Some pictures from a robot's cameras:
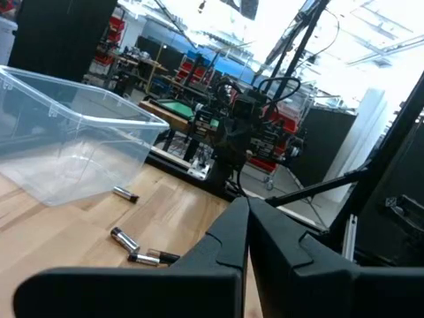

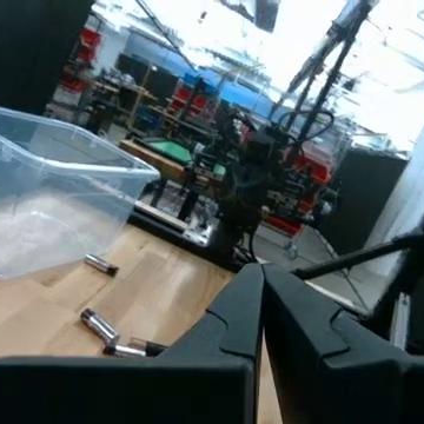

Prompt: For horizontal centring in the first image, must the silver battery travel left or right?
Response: right

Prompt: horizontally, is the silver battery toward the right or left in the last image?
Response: left

